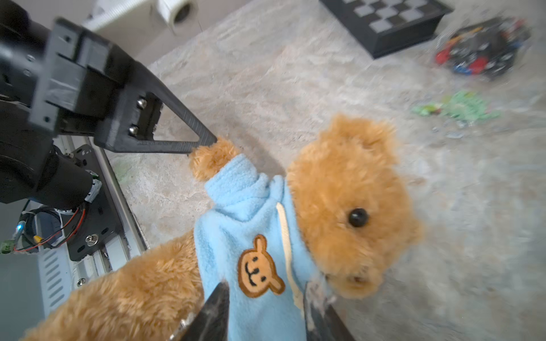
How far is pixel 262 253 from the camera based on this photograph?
138 mm

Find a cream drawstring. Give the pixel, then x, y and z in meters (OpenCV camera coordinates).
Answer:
[285, 236], at (0.016, 0.036, 0.141)

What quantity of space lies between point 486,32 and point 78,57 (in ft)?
1.638

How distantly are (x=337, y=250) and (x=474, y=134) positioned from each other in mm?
283

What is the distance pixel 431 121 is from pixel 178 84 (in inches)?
18.04

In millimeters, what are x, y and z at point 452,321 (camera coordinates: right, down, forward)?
(181, 122, 182)

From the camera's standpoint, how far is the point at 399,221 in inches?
5.30

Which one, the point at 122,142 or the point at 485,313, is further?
the point at 485,313

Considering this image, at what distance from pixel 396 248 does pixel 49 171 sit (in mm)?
388

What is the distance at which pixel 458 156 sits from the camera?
249 millimetres

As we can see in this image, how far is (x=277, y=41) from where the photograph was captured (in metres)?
0.420

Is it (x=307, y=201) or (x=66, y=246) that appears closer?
(x=307, y=201)

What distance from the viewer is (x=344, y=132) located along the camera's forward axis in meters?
0.149

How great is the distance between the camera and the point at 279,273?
0.443 ft

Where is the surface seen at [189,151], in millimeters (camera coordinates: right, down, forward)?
(-65, -26, 169)

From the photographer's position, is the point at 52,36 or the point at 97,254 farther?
the point at 97,254

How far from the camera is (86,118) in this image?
13.5 centimetres

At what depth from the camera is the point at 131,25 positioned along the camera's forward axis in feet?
0.484
